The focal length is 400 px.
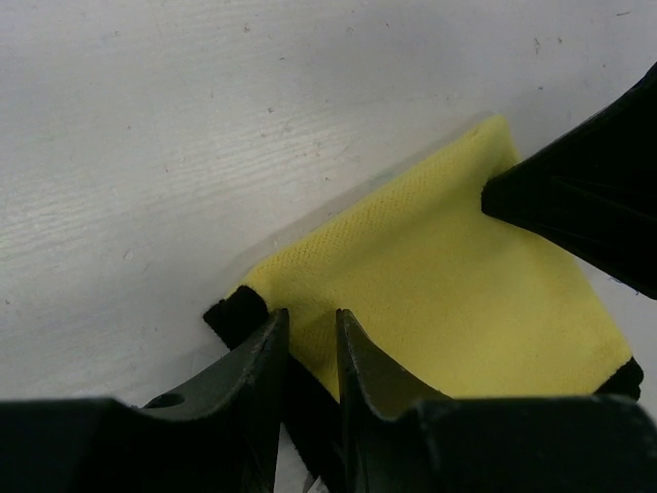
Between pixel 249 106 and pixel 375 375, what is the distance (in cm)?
11.1

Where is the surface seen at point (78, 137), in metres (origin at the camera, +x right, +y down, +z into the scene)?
(-0.086, -0.038, 0.133)

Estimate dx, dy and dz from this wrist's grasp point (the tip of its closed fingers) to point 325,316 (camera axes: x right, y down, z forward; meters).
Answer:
(0.005, 0.001, 0.007)

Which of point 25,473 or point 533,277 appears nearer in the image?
point 25,473

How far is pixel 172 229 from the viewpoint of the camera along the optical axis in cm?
14.3

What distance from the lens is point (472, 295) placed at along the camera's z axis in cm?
17.5

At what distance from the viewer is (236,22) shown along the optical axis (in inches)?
5.82

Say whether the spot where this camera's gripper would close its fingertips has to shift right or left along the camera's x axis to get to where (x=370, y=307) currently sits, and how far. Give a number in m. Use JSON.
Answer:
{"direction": "right", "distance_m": 0.022}

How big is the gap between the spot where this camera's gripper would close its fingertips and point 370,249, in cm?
3.5

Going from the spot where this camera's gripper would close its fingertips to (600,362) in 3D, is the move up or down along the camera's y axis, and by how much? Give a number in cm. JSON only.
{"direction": "down", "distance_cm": 3.1}

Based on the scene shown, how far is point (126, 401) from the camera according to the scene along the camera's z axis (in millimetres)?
139

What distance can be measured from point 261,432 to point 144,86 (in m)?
0.120

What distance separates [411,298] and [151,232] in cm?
10.3

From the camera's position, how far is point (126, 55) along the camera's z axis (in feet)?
0.448

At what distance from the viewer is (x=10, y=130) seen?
12.7cm

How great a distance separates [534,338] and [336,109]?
0.136 m

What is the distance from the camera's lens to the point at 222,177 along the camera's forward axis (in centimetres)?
14.8

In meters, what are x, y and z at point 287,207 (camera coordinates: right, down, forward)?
(-0.018, -0.016, 0.156)

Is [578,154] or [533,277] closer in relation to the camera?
[578,154]

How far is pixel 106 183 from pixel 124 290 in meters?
0.037

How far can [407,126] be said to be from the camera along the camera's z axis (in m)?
0.171

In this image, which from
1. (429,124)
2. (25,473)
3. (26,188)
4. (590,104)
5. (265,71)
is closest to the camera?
(25,473)

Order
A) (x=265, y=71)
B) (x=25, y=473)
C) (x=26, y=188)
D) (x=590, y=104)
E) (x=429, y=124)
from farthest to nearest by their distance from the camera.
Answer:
(x=590, y=104) > (x=429, y=124) > (x=265, y=71) > (x=26, y=188) > (x=25, y=473)

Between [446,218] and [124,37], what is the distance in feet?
0.454

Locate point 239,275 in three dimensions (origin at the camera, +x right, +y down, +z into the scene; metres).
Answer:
(-0.036, 0.010, 0.151)

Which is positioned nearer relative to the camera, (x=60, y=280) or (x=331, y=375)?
(x=60, y=280)

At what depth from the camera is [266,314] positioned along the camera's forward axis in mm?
148
